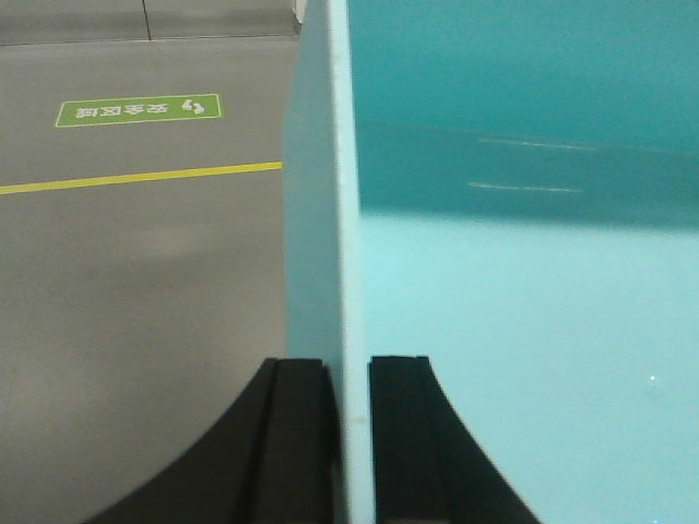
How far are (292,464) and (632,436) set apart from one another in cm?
16.2

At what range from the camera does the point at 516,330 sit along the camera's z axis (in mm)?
202

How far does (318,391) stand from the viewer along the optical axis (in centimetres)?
9.9

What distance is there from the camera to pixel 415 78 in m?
0.228

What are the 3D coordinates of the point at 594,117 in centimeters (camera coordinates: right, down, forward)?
(11.5, -5.4, 24.3)

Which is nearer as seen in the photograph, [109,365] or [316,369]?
[316,369]

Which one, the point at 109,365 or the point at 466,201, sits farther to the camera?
the point at 109,365

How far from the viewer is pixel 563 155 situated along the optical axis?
242 millimetres

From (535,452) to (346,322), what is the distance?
114mm

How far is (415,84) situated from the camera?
0.750 ft

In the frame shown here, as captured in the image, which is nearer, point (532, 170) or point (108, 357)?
point (532, 170)

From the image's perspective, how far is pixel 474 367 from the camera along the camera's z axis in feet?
0.629

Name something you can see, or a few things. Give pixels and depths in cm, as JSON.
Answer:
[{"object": "blue bin", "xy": [492, 329], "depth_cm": 20.0}]

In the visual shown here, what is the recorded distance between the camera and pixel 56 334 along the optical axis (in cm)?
127.7

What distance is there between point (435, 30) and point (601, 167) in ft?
0.317

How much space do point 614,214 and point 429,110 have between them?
9.1cm

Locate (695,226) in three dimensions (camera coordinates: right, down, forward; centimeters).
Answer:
(16.0, -0.5, 24.2)

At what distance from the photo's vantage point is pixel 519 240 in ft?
0.718
